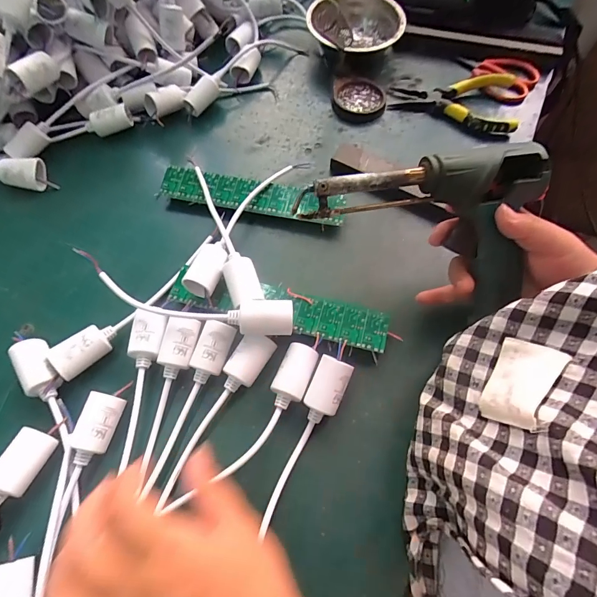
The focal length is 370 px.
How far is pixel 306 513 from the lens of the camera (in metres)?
0.28

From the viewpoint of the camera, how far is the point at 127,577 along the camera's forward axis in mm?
175

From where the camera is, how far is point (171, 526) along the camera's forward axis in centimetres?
19.0

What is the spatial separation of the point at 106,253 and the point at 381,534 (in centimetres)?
37.2

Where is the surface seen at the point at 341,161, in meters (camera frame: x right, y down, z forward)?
(0.048, -0.155, 0.413)

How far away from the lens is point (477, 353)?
261 mm

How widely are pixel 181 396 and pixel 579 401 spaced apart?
0.29 meters

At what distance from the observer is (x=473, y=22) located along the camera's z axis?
46.8 cm

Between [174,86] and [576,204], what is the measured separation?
82.9 cm

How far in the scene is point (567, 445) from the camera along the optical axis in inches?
7.47

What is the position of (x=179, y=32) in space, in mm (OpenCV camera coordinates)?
(-146, -327, 451)

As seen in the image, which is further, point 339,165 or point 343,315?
point 339,165

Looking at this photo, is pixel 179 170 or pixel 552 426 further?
pixel 179 170

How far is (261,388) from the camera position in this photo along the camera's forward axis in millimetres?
318

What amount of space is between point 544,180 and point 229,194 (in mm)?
290

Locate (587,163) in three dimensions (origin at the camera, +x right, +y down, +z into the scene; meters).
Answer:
(0.572, -0.267, 0.726)

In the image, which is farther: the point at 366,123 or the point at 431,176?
the point at 366,123

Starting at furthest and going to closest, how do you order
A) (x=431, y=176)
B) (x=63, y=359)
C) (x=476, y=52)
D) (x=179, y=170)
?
(x=476, y=52)
(x=179, y=170)
(x=63, y=359)
(x=431, y=176)

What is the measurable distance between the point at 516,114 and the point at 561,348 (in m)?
0.34

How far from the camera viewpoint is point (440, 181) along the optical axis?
27.1 centimetres

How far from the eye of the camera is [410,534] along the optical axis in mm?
268

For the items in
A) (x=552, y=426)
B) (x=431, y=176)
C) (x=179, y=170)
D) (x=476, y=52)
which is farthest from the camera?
(x=476, y=52)

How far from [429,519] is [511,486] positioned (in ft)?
0.29
